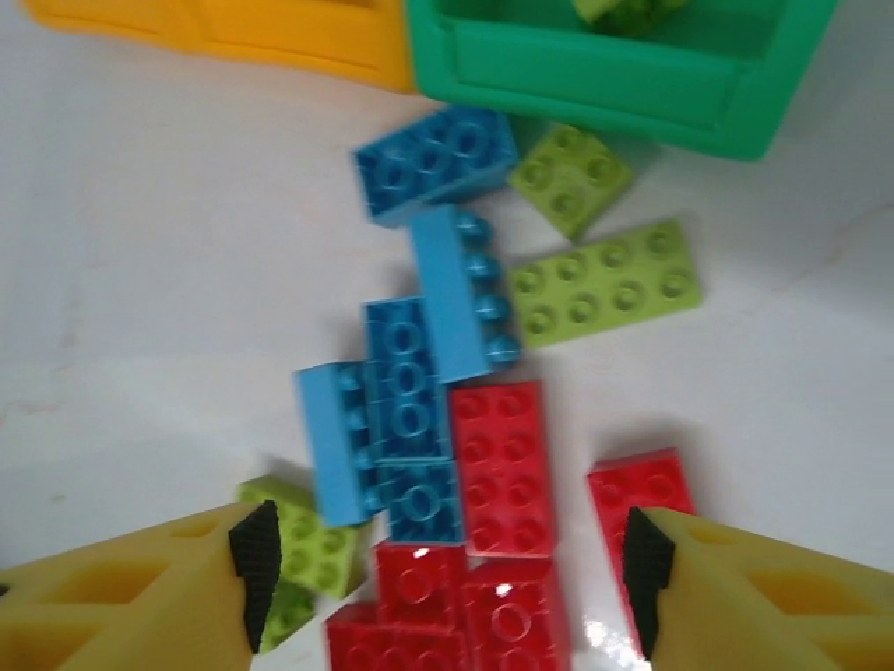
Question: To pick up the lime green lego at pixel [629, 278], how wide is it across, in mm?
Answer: About 30 millimetres

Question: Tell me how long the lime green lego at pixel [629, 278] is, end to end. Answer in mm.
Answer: About 64 millimetres

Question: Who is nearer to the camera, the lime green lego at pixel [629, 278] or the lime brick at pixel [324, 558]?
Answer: The lime green lego

